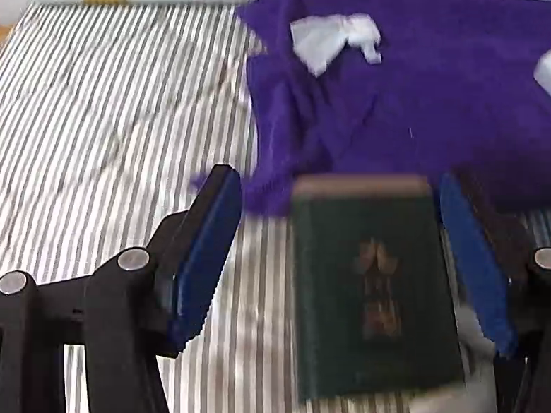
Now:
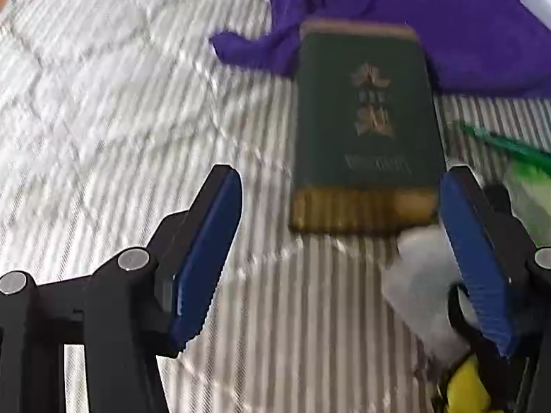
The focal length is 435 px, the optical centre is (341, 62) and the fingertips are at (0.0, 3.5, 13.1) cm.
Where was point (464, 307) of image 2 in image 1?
out of view
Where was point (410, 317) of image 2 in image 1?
out of view
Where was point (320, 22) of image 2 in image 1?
[313, 181]
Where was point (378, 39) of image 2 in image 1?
[383, 199]
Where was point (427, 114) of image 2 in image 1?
[440, 297]
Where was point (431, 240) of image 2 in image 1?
[444, 407]
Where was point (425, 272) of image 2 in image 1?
out of view
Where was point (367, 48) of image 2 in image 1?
[371, 213]
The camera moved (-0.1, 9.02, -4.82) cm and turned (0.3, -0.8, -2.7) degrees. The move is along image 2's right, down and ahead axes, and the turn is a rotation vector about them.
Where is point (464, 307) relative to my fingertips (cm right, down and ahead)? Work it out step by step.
Same point in image 1: out of view, so can't triangulate
Depth ≈ 19.3 cm
Right of the camera ≈ 6.3 cm
Down from the camera ≈ 12.7 cm
Offset = (right, down, depth) - fingertips = (6.3, 12.7, 19.3) - (0.0, 3.5, 13.1) = (6.3, 9.2, 6.2) cm
Would closing now pinch that exact spot? no
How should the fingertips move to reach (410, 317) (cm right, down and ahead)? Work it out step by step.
Same point in image 1: out of view, so can't triangulate
Depth ≈ 18.8 cm
Right of the camera ≈ 3.4 cm
Down from the camera ≈ 12.7 cm
Offset = (right, down, depth) - fingertips = (3.4, 12.7, 18.8) - (0.0, 3.5, 13.1) = (3.4, 9.2, 5.7) cm
Would closing now pinch that exact spot? no
